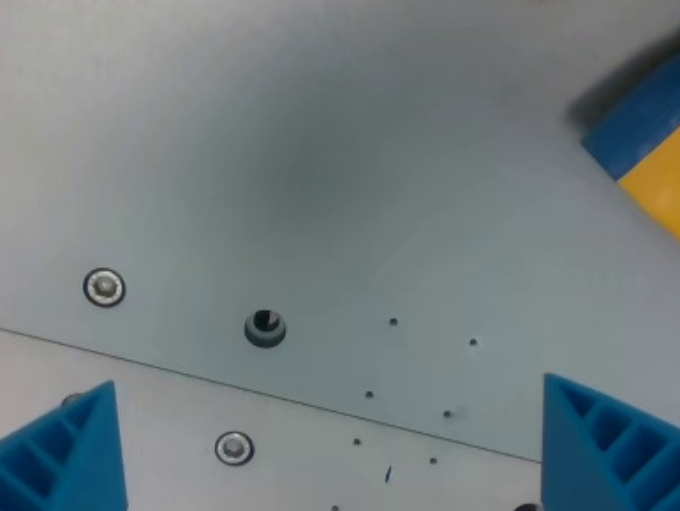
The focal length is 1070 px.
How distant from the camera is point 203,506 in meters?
0.55

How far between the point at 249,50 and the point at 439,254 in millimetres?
127

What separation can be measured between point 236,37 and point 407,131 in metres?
0.08

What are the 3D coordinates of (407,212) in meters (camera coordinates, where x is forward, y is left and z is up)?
(0.492, -0.031, 0.020)

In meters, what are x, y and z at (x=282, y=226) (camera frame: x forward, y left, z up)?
(0.492, 0.026, 0.013)

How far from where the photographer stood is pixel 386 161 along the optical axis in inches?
19.02

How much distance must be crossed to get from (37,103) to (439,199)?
0.18 metres

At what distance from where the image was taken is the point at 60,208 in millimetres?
486

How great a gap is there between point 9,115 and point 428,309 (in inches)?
8.23

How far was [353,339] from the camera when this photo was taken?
516 mm

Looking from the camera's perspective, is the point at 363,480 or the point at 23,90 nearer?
the point at 23,90

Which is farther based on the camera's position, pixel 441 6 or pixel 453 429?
pixel 453 429

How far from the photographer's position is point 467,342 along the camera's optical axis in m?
0.52

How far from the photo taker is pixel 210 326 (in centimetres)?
51.1

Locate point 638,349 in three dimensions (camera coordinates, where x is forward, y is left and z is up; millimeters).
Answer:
(523, -145, -46)

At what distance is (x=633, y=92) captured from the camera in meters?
0.46

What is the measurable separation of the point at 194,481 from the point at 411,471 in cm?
11.2

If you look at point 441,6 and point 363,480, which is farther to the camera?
point 363,480

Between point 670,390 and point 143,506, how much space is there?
10.79 inches

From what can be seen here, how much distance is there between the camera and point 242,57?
46.4 cm

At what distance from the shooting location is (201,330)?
51.1cm
